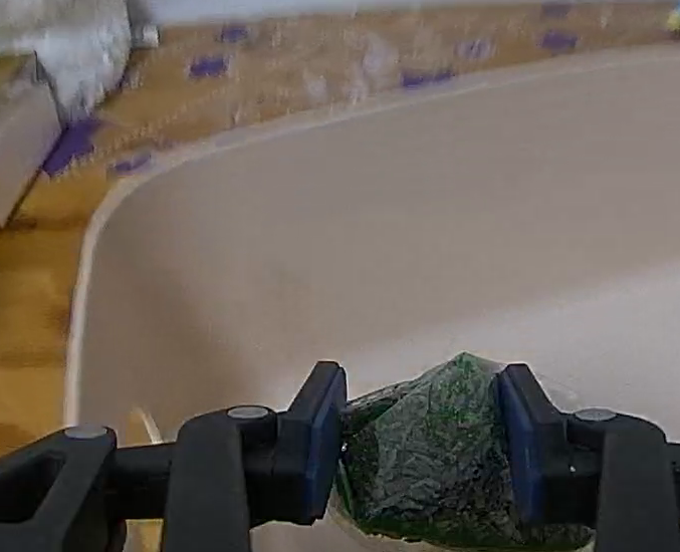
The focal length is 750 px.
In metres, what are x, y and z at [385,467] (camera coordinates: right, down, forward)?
(0.008, 0.035, 0.132)

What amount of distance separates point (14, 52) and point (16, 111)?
0.130ft

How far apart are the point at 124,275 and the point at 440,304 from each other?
0.133 meters

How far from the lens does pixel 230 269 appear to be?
253 mm

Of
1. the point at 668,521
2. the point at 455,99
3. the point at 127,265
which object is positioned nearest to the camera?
the point at 668,521

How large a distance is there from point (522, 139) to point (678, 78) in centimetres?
6.8

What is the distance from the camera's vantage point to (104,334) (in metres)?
0.188

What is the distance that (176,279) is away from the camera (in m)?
0.241

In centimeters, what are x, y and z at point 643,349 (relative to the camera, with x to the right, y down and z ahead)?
(12.7, 3.3, 29.7)

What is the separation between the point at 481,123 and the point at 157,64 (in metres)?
0.341

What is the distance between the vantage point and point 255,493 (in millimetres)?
103

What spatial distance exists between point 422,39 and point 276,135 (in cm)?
32.3

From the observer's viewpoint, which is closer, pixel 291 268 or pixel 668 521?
pixel 668 521

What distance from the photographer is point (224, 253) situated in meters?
0.248

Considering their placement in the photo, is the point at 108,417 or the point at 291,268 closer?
the point at 108,417

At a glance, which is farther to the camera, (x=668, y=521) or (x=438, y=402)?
(x=438, y=402)

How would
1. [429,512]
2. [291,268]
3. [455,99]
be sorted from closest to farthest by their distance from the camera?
[429,512], [455,99], [291,268]

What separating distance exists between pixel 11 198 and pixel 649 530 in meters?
0.402

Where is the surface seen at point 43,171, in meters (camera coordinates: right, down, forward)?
(-0.183, -0.060, 0.431)

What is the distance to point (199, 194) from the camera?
230mm

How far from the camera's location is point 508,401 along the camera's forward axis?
129 millimetres

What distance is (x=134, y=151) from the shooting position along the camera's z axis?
0.438 meters

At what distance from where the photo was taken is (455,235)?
0.901 ft
